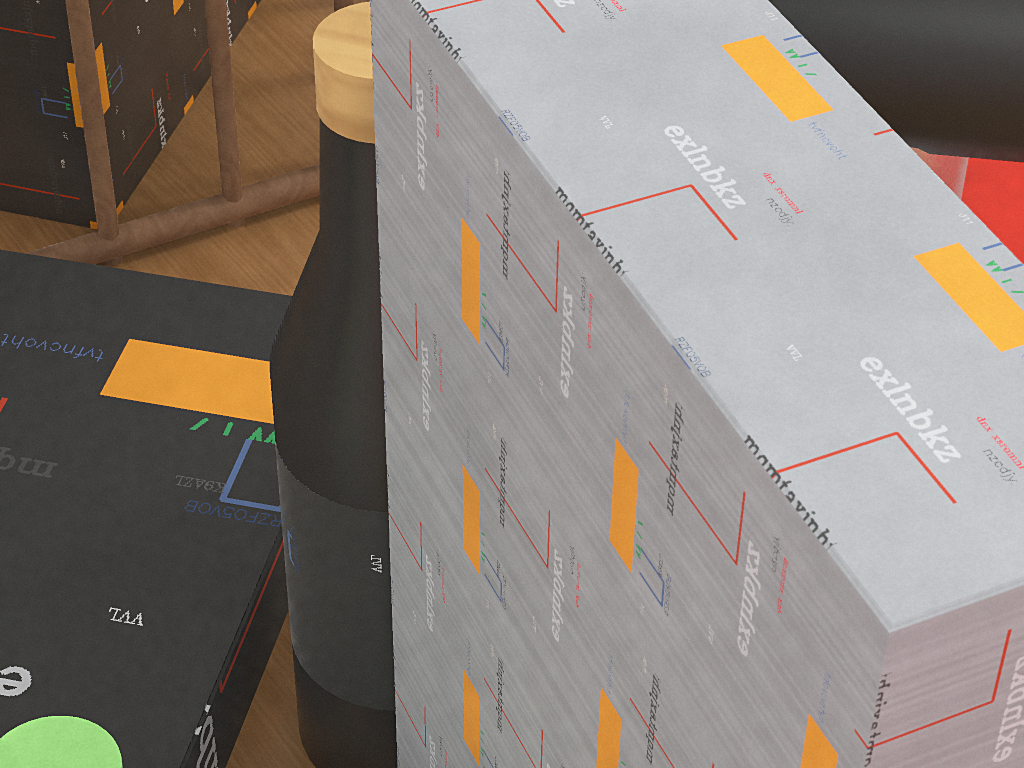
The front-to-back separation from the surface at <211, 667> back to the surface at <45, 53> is 144 mm.
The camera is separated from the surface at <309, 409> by 538 mm.
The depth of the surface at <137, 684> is 614 mm.
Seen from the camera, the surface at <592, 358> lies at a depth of 381 mm.
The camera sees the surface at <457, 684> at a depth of 520 mm.
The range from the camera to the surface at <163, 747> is 598 mm.
